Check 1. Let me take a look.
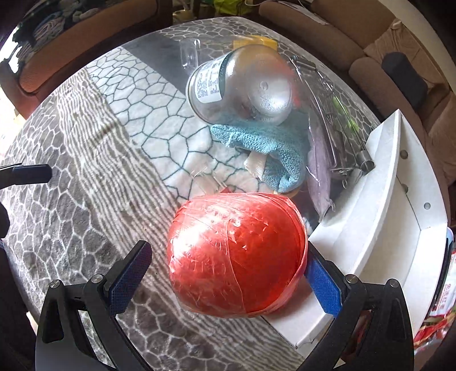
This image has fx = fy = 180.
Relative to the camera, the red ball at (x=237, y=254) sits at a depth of 82 millimetres.
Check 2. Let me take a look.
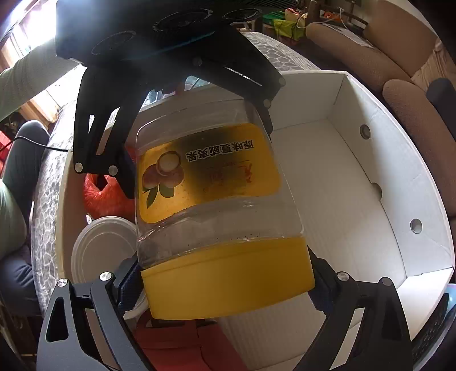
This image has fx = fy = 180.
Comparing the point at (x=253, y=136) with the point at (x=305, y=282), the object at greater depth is the point at (x=253, y=136).
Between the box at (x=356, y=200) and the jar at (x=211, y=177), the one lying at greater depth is the box.
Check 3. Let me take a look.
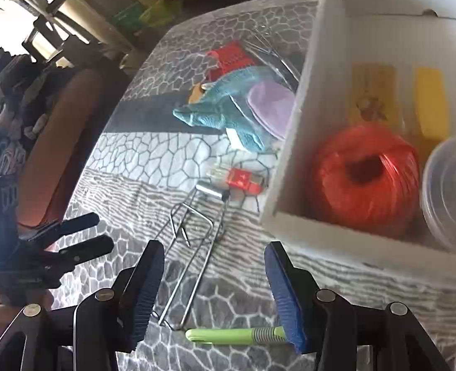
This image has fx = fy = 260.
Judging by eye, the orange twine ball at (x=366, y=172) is 155 millimetres from the camera.
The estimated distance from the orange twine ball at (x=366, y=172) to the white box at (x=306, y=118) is 64 millimetres.
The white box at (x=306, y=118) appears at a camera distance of 190 millimetres.
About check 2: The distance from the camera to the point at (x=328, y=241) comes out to 177 millimetres.
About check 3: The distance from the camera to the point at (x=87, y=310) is 67 millimetres.
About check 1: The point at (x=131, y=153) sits 180 millimetres from the camera.
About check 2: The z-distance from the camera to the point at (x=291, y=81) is 165 millimetres.
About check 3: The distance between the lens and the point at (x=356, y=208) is 152 millimetres.
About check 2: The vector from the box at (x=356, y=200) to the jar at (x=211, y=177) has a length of 218 millimetres.
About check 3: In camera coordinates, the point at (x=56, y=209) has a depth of 842 millimetres.
